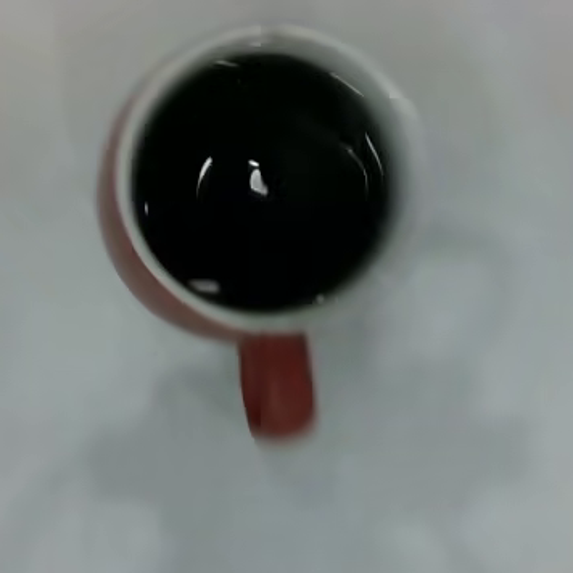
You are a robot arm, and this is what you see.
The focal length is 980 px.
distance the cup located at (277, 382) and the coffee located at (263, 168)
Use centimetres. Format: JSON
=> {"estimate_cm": 7.0}
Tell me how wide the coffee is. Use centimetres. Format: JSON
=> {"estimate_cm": 8.3}
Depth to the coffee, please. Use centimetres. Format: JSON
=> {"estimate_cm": 31.8}
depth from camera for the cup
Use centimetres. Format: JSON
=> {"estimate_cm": 32.0}
